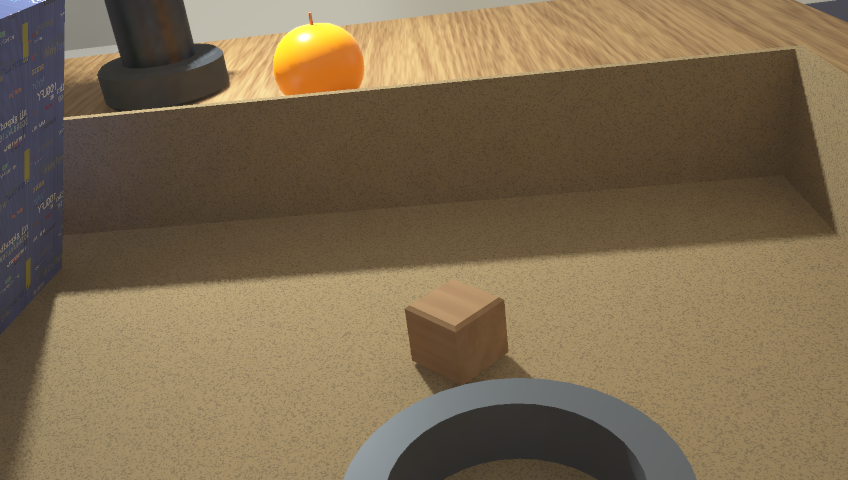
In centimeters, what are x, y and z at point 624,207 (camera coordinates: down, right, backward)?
(-1.8, 11.0, -43.9)

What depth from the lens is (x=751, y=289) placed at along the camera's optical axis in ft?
1.16

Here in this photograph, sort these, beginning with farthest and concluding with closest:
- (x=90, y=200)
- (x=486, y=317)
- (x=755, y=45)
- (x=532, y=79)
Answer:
(x=755, y=45) → (x=90, y=200) → (x=532, y=79) → (x=486, y=317)

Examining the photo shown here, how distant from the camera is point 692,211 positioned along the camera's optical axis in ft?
1.40

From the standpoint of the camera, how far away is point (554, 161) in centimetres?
45.5

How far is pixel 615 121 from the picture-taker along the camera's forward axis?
44.3 cm

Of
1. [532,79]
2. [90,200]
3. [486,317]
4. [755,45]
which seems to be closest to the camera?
[486,317]

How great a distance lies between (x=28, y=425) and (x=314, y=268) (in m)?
0.15

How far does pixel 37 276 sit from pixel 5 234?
52 mm

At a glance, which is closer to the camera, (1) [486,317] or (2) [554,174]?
(1) [486,317]

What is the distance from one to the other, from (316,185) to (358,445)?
0.693 feet

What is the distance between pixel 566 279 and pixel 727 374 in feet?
0.31

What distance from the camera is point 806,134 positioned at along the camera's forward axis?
414 mm

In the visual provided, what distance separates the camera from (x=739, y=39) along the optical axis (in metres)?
0.72

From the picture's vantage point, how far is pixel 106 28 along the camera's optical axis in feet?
9.06

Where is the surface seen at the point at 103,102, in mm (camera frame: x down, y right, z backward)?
(-134, -311, -777)

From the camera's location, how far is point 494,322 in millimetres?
317

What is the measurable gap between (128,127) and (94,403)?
0.18 meters

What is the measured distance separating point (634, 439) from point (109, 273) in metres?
0.31

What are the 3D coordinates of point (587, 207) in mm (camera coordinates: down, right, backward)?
(-18, 91, -444)

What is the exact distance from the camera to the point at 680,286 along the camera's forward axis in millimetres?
361

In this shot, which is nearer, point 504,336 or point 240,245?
point 504,336

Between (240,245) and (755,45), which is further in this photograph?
(755,45)
